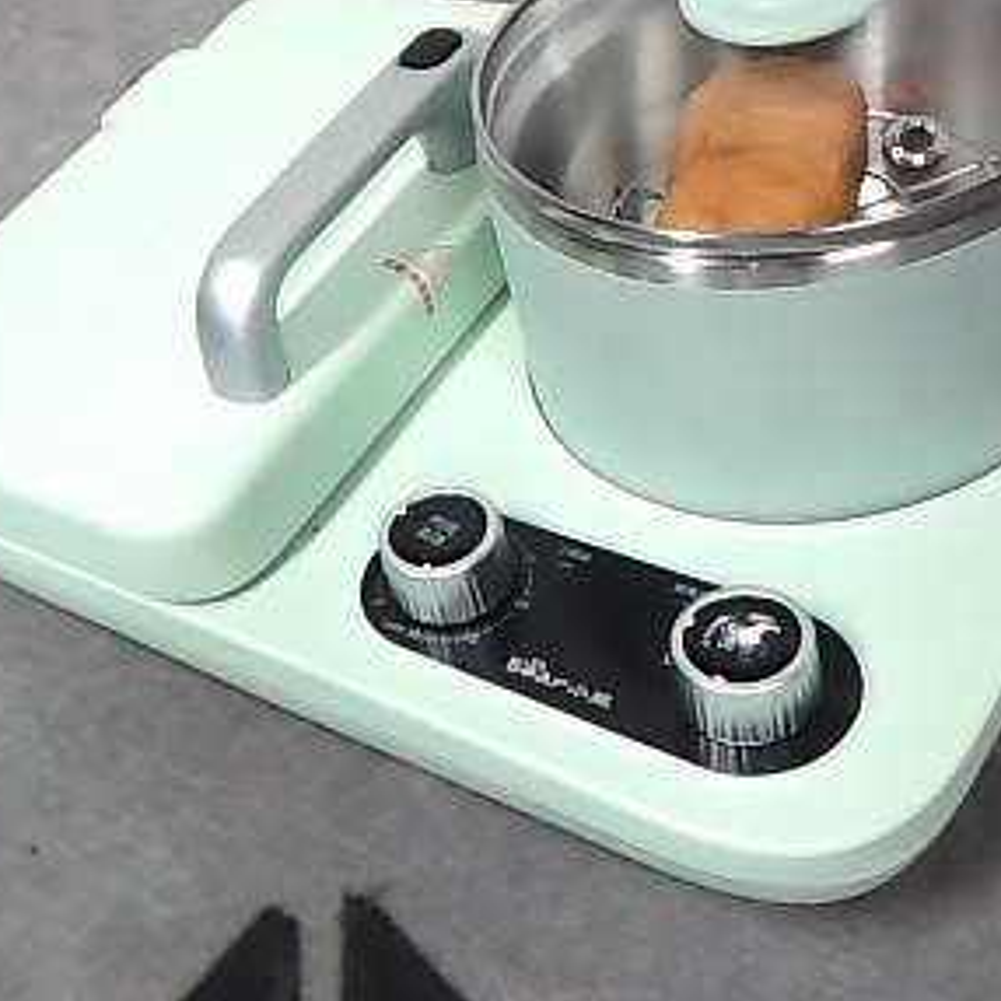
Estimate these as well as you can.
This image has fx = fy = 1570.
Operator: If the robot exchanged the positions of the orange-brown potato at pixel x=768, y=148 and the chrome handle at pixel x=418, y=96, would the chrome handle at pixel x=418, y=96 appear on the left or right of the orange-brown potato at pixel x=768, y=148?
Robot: right
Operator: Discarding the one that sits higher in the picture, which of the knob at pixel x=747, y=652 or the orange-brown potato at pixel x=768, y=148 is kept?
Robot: the knob
